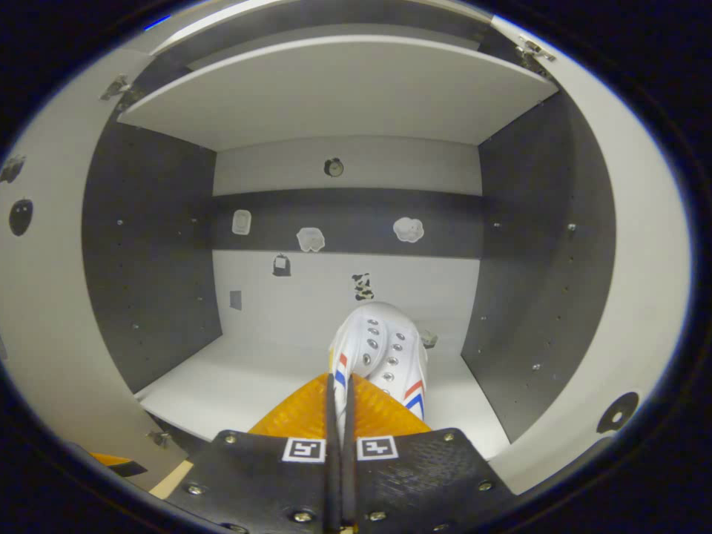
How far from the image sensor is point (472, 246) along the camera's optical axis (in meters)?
0.385

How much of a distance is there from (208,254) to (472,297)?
0.517 metres

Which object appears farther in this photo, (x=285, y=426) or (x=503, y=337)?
(x=503, y=337)

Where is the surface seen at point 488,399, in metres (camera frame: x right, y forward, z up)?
(0.206, 0.265, -0.223)

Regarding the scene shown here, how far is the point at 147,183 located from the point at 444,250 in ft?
1.609

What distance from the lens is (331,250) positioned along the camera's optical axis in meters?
0.410

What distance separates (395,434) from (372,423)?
0.013 metres

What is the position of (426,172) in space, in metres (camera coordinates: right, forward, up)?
(0.124, 0.371, 0.185)

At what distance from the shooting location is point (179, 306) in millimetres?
317

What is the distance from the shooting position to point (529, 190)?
22.1 cm

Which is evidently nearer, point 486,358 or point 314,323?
point 486,358

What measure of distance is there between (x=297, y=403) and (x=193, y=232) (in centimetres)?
39.7

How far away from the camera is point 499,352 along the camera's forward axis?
27.7cm

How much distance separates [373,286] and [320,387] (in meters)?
0.304

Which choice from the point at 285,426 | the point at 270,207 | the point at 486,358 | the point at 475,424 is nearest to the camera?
the point at 285,426

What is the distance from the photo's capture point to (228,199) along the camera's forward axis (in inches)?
15.71

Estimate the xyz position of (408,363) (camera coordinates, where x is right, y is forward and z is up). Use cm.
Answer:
(4.0, 15.9, -8.0)

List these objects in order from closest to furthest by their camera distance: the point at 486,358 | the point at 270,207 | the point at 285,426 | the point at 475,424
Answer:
the point at 285,426 < the point at 475,424 < the point at 486,358 < the point at 270,207

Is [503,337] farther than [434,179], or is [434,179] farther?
[434,179]

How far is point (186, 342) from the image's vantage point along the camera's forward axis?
1.075 ft

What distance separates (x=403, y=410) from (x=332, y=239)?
345mm

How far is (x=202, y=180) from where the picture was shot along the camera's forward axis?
35.4 centimetres

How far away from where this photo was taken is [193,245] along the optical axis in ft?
1.166
